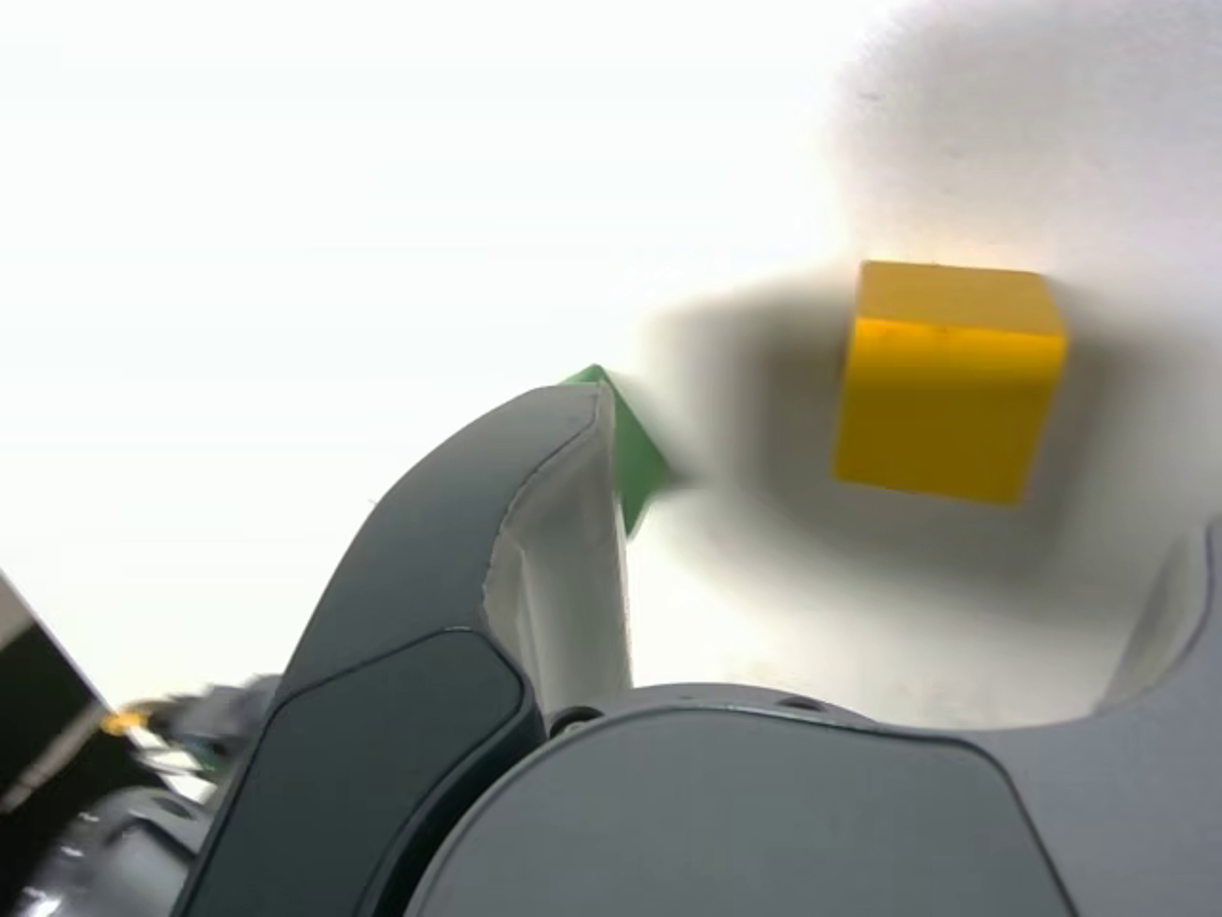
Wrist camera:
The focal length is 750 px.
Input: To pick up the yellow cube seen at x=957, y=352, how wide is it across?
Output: Roughly 3.8 centimeters
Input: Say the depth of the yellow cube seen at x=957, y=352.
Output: Roughly 14.3 centimeters
